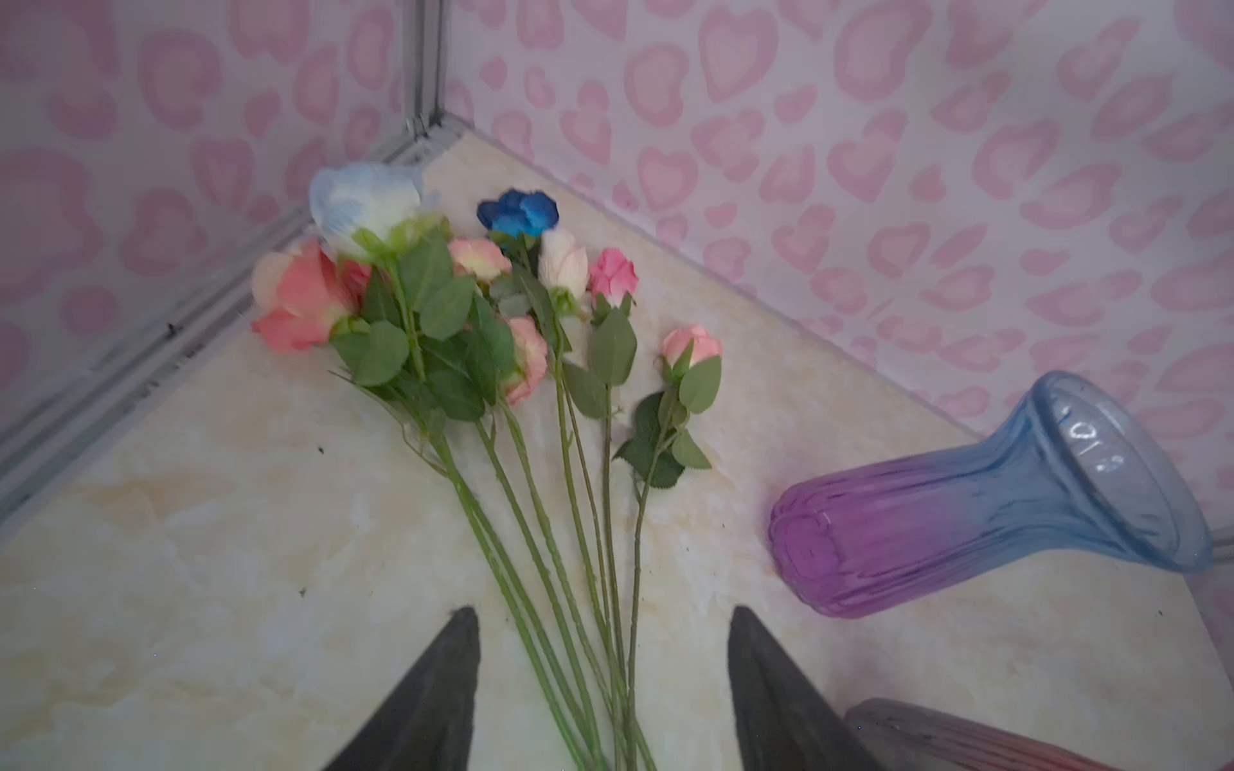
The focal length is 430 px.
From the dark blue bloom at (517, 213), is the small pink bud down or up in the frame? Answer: down
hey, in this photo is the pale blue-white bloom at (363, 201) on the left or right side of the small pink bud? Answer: left
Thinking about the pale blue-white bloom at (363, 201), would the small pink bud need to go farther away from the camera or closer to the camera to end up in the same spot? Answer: closer
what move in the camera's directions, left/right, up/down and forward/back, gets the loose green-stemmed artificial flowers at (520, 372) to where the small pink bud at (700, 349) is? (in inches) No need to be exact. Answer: 6 to the right; 1 up; 3 forward
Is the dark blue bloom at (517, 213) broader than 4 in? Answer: no
